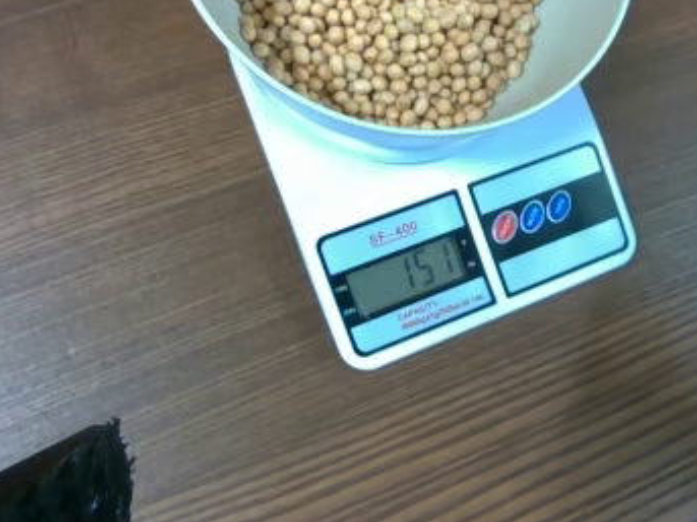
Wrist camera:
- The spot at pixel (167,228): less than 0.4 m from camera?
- Yep.
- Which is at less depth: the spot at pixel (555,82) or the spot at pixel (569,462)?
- The spot at pixel (555,82).
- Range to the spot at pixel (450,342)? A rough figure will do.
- 0.31 m.
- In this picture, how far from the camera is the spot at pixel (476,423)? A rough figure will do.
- 0.31 m.
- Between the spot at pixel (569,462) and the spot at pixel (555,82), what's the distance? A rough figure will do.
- 0.18 m.
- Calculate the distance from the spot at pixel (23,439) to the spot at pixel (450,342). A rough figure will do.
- 0.18 m.
